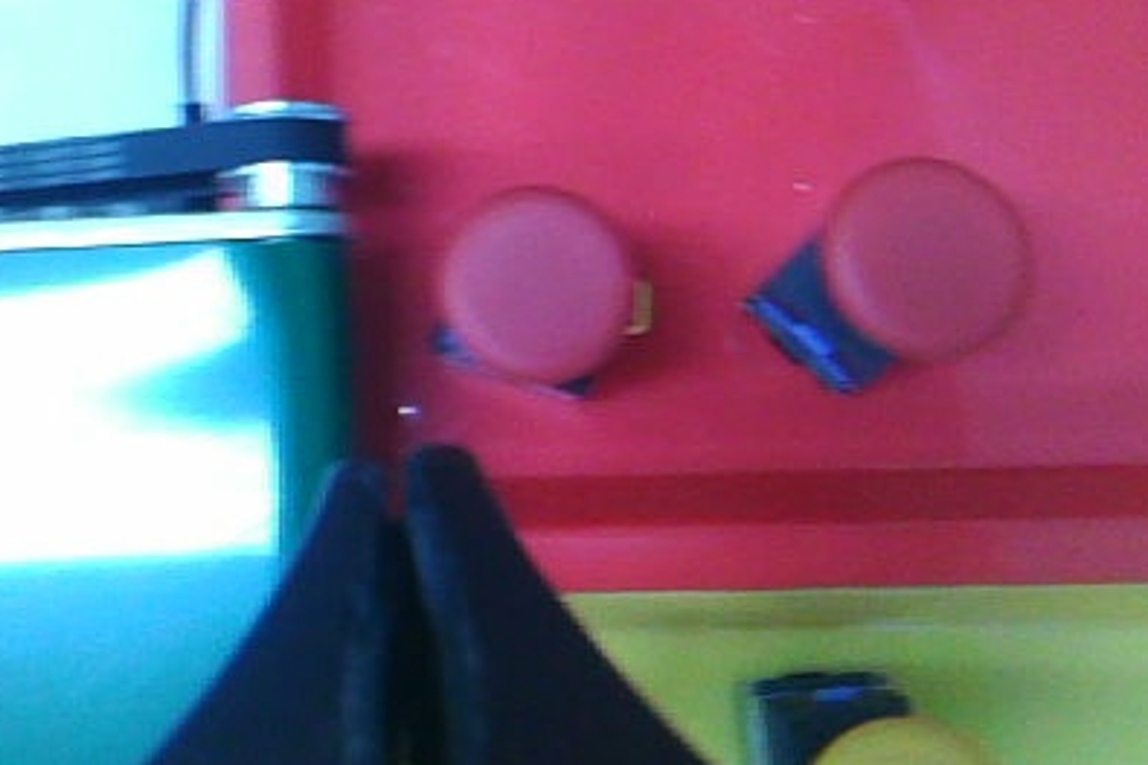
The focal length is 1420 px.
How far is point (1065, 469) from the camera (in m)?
0.330
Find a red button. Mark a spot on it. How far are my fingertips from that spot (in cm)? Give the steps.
Where the fingertips would meet: pixel (415, 568), depth ≈ 11.7 cm
Red button: pixel (925, 242), depth ≈ 27.0 cm
Ahead = object depth - fingertip depth = 27.0 - 11.7 = 15.3 cm
Right of the fingertips ≈ 9.7 cm
Down from the fingertips ≈ -2.0 cm
Straight-line distance = √(ahead² + right² + down²) = √(15.3² + 9.7² + (-2.0)²) = 18.2 cm
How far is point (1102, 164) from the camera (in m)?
0.352
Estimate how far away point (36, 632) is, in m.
0.274
